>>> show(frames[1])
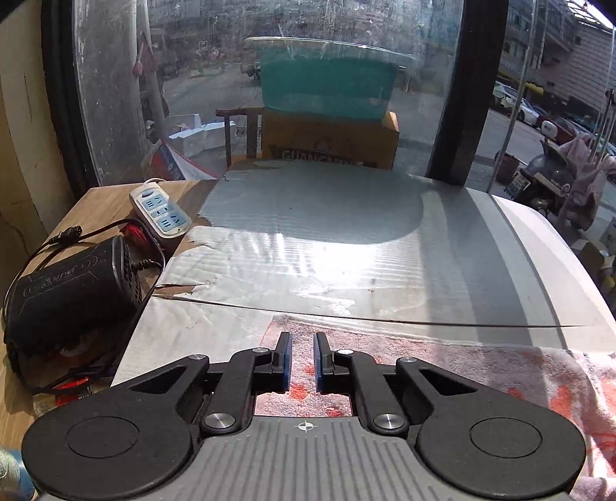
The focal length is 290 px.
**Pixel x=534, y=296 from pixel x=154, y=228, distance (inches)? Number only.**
19.5

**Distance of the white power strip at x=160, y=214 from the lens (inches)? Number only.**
14.0

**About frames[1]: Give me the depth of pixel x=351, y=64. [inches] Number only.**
15.6

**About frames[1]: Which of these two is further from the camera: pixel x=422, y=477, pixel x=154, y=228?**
pixel x=154, y=228

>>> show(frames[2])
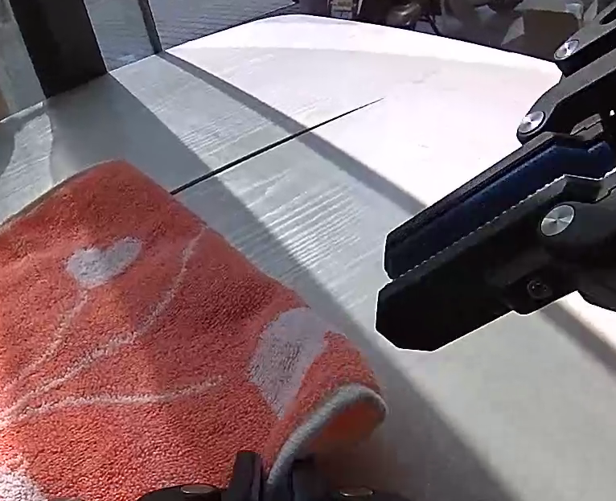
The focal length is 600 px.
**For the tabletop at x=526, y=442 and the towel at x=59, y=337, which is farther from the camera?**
towel

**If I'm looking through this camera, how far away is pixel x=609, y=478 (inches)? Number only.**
6.1

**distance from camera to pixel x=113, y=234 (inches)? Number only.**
11.1

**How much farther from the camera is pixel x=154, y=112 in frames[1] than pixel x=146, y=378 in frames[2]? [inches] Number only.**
8.8

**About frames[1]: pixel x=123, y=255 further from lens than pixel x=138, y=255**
No

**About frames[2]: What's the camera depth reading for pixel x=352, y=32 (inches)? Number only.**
21.3

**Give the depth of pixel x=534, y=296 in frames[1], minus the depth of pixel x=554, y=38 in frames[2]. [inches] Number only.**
-68.8

